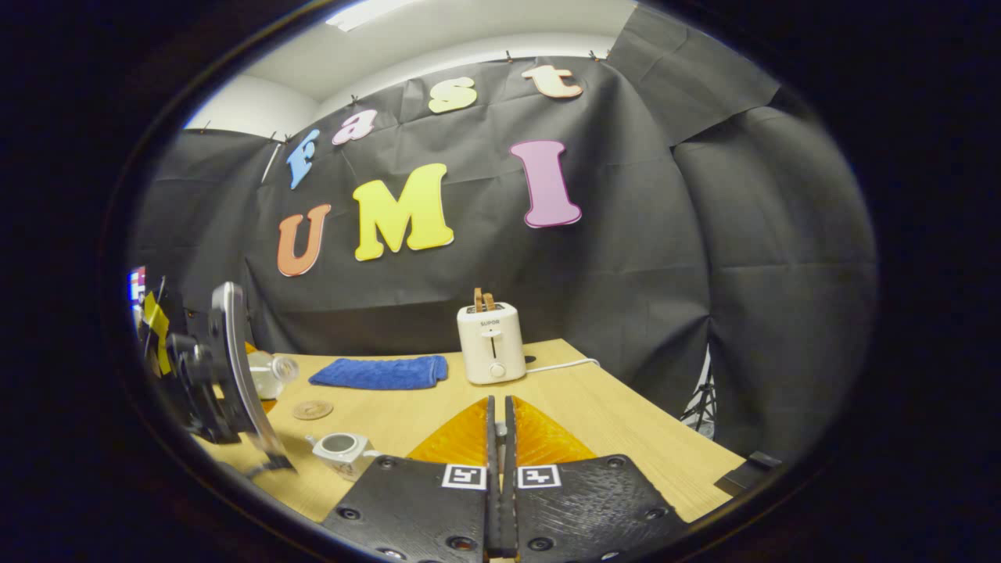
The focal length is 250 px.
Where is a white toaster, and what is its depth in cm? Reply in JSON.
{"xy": [489, 342], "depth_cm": 47.2}
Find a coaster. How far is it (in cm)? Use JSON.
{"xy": [313, 409], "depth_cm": 32.2}
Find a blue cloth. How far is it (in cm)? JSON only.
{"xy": [380, 373], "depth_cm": 52.2}
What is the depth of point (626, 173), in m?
0.61
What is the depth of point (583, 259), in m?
0.66
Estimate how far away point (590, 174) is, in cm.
63.5
